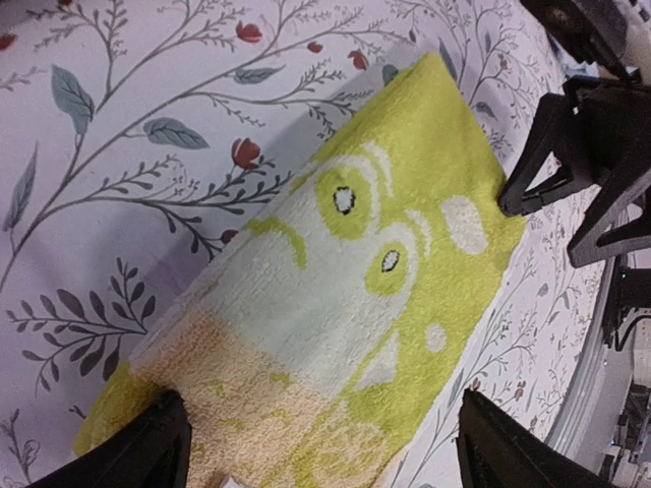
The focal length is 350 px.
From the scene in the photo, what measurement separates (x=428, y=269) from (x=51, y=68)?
0.169 metres

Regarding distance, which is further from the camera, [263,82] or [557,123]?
[557,123]

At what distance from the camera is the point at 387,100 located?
0.456ft

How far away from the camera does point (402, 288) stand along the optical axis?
0.140 m

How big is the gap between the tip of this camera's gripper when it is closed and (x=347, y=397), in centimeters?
3.1

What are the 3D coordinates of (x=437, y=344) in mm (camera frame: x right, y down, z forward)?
(53, 48, 147)

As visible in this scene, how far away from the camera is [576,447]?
0.336 m

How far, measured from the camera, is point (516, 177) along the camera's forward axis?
0.559ft

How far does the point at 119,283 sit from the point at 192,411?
1.83 inches

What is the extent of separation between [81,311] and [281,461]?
8.5cm

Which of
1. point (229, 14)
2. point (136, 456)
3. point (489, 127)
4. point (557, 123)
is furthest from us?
point (489, 127)

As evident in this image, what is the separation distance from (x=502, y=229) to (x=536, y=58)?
24.5 cm

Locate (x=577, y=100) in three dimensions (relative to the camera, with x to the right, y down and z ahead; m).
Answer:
(0.156, -0.085, 0.161)

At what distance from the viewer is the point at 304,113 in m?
0.134

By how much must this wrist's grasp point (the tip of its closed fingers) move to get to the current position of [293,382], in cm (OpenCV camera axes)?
(-1.0, -0.2, 1.8)

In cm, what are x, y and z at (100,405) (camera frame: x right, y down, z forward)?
(-6.9, 5.1, 8.4)

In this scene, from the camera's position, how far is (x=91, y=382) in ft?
0.289

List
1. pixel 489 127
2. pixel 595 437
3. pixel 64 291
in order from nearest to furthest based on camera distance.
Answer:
1. pixel 64 291
2. pixel 489 127
3. pixel 595 437

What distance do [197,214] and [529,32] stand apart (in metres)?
0.386

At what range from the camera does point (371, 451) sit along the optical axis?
12.7cm

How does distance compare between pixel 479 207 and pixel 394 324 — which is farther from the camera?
pixel 479 207

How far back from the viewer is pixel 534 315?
0.234 m

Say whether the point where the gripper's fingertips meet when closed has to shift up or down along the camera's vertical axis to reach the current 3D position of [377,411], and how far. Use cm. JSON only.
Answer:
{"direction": "down", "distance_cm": 1.9}

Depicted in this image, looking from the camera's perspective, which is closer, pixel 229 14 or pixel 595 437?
pixel 229 14

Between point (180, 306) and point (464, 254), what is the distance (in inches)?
5.01

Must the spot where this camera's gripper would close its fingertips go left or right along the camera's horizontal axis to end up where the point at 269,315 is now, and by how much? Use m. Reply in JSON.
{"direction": "left", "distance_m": 0.017}

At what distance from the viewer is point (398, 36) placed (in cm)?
16.8
